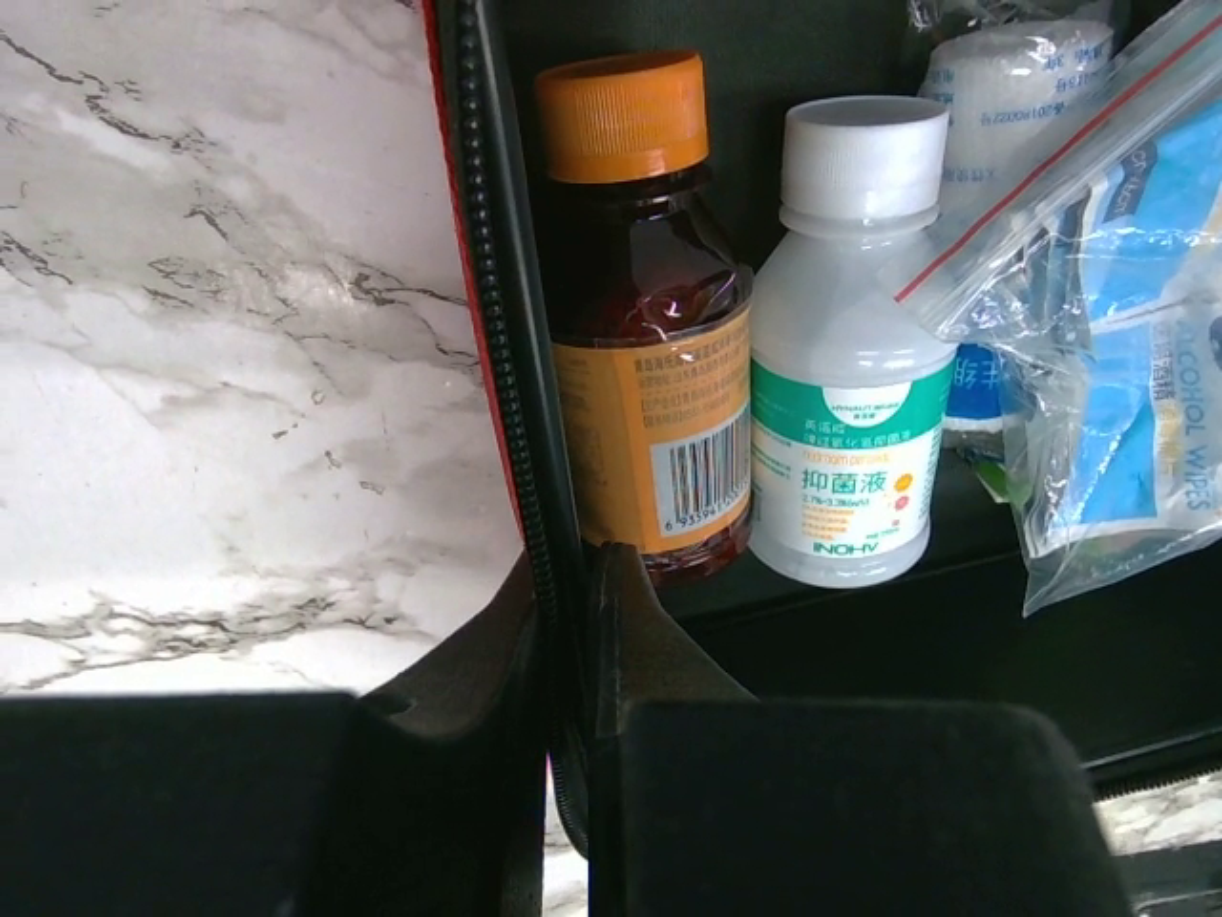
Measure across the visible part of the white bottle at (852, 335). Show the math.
True size ≈ 10.1 cm
Endpoints: (852, 98), (852, 585)
Size in the image = 585 - 98 = 487 px
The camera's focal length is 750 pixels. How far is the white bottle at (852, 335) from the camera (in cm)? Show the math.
Distance from the camera = focal length · true size / size in the image = 750 · 10.1 / 487 = 15.6 cm
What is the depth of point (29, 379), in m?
0.16
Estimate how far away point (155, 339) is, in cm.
16.0
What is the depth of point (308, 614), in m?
0.21
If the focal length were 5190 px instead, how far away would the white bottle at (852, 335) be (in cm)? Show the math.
Distance from the camera = focal length · true size / size in the image = 5190 · 10.1 / 487 = 107.6 cm
